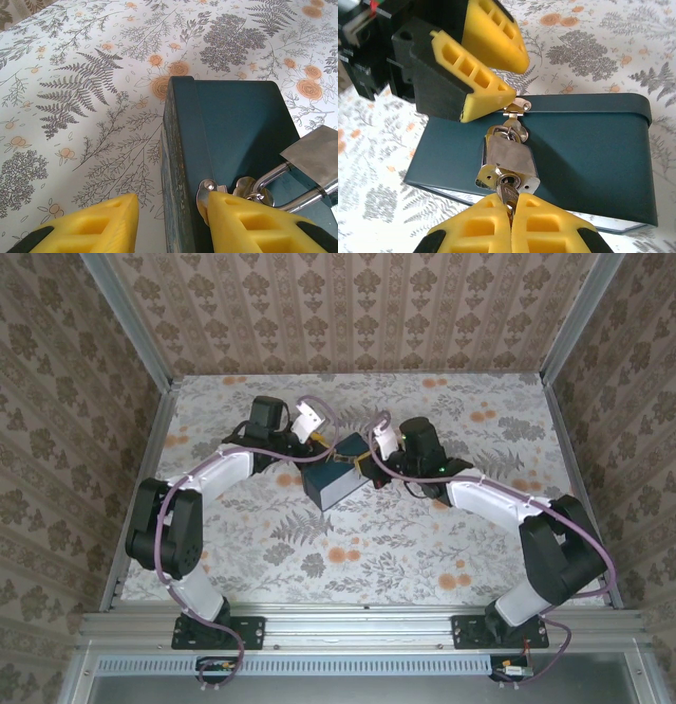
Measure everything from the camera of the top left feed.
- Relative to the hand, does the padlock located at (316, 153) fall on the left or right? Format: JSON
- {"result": "right"}
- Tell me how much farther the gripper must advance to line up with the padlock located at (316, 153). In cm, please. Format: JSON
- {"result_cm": 0.8}
